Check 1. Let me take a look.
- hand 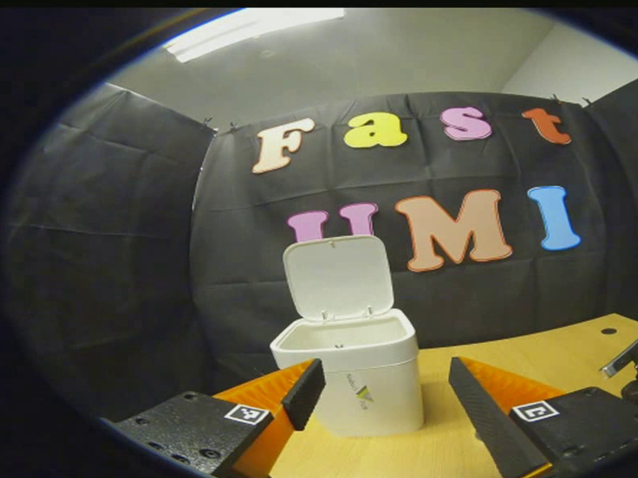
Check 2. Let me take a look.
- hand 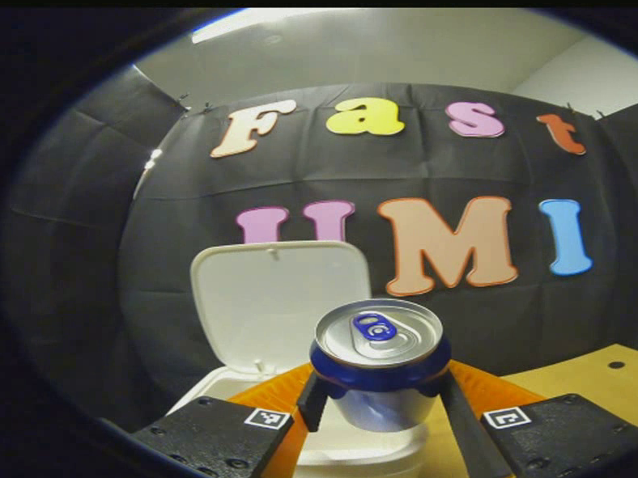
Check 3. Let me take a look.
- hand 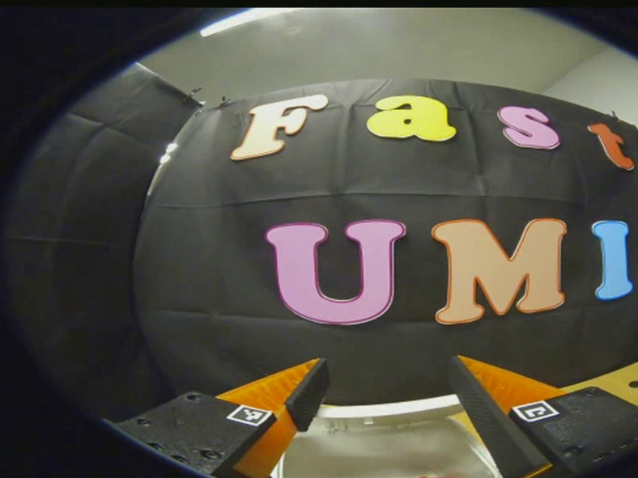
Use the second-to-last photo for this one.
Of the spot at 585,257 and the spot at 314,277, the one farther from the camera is the spot at 585,257.
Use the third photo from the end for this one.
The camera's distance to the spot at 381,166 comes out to 796 mm.
